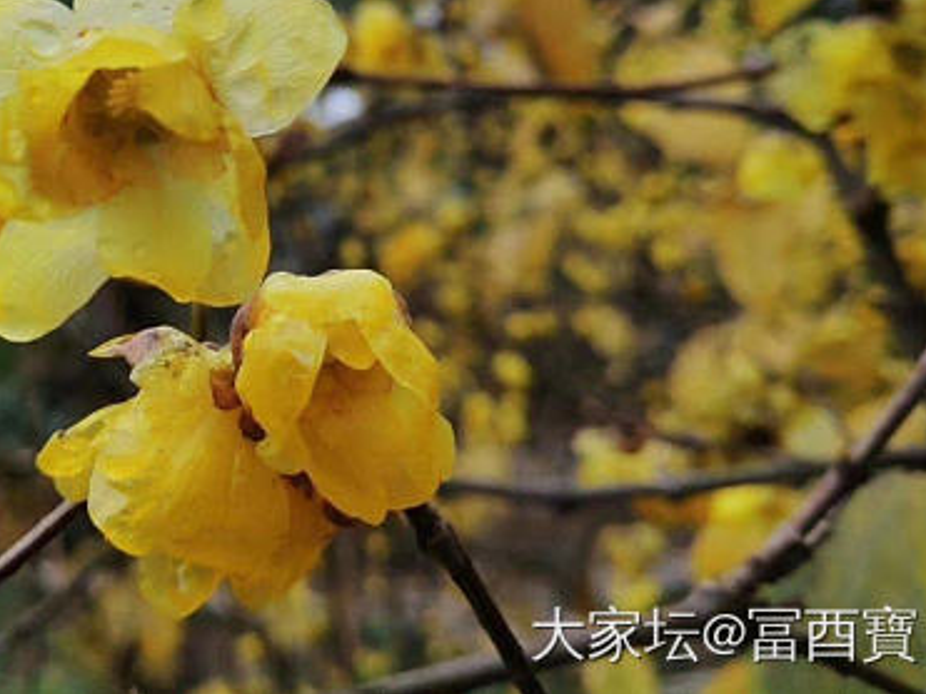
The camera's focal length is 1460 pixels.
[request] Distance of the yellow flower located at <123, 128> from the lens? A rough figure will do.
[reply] That's 10 centimetres.
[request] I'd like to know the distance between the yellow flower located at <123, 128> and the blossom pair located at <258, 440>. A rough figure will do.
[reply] ~2 centimetres
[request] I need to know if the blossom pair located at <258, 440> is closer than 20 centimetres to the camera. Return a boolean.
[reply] True
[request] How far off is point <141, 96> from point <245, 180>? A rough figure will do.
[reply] Best guess: 1 centimetre.
